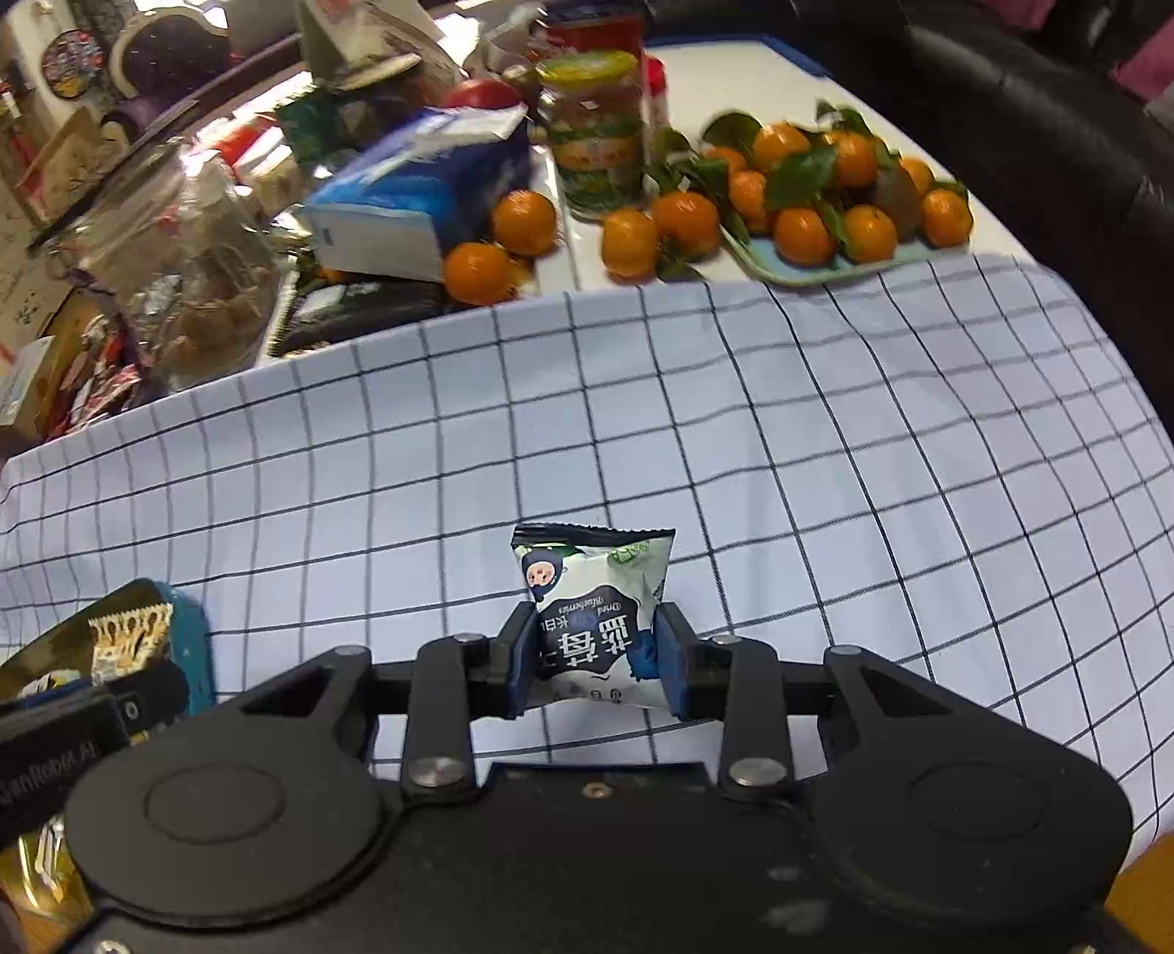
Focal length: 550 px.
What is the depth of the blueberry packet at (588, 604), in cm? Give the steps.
Real size ~ 4.5 cm
Opposite edges: (583, 696), (593, 527)
Size in pixels = sqrt((593 - 583)**2 + (696 - 527)**2) = 169 px
Distance from the camera = focal length * real size / size in pixels = 550 * 4.5 / 169 = 14.6 cm
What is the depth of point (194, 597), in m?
0.259
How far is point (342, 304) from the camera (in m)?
0.326
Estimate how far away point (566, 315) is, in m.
0.291
